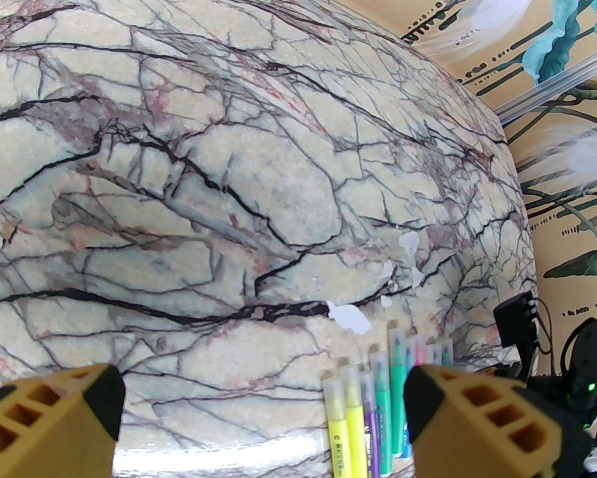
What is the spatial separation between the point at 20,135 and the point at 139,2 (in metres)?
0.179

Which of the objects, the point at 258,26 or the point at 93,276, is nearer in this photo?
the point at 93,276

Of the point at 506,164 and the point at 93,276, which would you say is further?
the point at 506,164

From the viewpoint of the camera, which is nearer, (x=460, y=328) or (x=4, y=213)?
(x=4, y=213)

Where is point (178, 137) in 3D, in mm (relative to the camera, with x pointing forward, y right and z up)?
(219, -86, 74)

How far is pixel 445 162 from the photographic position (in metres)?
0.419

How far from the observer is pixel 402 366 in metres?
0.272

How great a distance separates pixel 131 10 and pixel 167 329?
0.922 feet

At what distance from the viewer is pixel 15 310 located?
5.30 inches

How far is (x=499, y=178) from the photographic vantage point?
0.550 meters

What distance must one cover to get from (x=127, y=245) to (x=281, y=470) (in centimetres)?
19.9

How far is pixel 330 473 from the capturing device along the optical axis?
22.1 cm

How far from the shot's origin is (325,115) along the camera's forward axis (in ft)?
1.004

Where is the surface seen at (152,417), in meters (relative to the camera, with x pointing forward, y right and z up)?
(0.167, -0.088, -0.113)

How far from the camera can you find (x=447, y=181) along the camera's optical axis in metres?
0.408

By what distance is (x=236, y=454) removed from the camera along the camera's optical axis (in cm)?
18.8

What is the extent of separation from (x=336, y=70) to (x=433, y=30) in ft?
1.068

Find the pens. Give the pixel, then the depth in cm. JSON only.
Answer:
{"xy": [373, 403], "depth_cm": 24.5}
